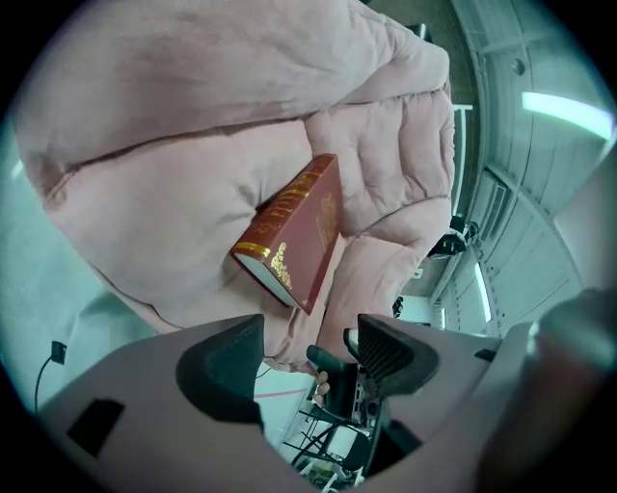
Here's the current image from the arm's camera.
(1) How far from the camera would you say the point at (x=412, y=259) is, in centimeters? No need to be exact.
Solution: 38
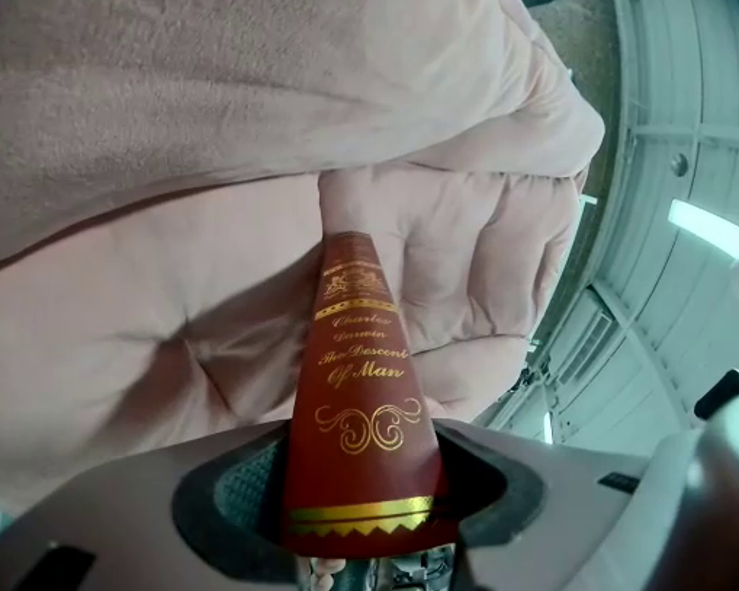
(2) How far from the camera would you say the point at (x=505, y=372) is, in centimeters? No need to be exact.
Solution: 45
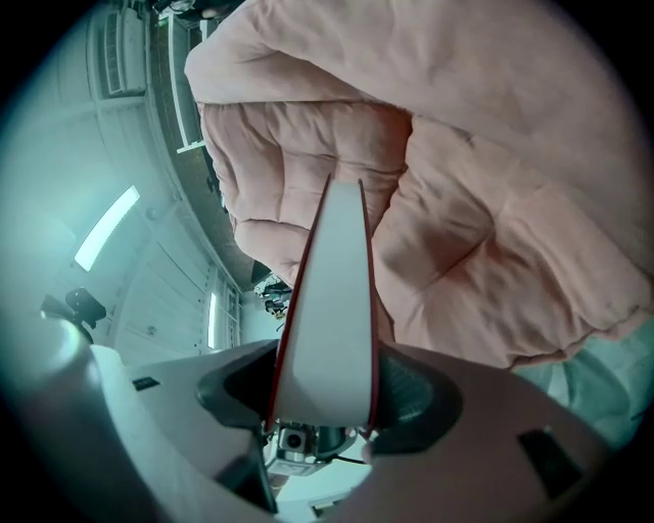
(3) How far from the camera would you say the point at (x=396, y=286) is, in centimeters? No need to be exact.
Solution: 30
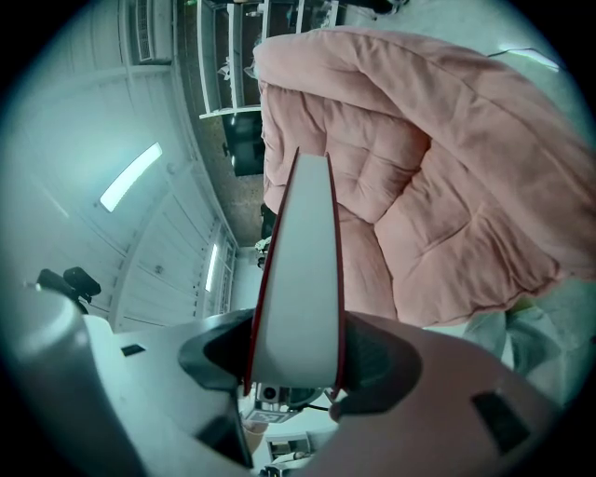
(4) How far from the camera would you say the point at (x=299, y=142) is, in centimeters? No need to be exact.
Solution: 38
